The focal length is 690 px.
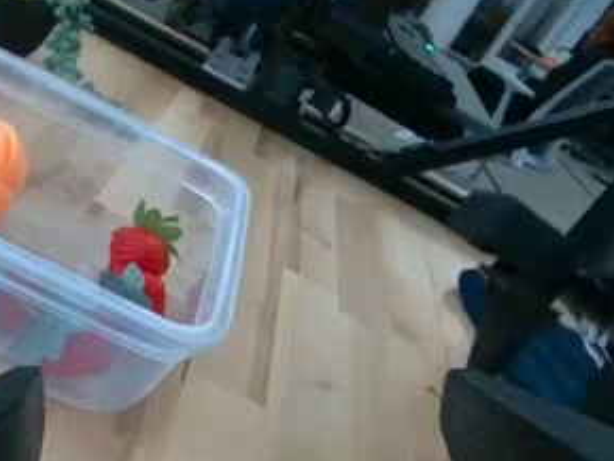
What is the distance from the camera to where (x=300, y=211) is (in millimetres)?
579

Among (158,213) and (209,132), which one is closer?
(158,213)

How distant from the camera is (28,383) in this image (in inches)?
3.58

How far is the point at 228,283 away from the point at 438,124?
2.572 ft

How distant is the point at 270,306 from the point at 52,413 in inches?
7.22

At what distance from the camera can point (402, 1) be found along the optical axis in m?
0.67

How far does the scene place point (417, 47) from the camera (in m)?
1.09

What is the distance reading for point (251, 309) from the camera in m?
0.41

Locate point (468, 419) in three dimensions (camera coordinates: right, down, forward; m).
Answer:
(0.023, 0.027, 0.103)

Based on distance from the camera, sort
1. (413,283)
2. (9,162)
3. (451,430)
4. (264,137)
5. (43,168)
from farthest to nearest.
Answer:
(264,137) → (413,283) → (43,168) → (9,162) → (451,430)

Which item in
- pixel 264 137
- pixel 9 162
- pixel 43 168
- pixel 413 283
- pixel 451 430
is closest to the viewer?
pixel 451 430

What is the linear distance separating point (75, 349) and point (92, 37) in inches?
20.25

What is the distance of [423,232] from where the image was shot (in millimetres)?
701

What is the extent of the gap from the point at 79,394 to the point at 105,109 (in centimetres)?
16.6

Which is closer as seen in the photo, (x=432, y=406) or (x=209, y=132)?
(x=432, y=406)

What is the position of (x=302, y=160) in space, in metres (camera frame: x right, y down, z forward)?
(-0.007, -0.068, 0.690)

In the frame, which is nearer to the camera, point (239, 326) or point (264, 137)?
point (239, 326)

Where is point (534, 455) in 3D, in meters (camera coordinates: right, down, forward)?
(0.027, 0.028, 0.088)

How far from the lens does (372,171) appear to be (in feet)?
2.44

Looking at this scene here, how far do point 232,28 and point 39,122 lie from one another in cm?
57.5

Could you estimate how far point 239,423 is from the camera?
313 mm

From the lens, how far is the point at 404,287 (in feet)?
1.84

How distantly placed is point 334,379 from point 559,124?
0.45 metres
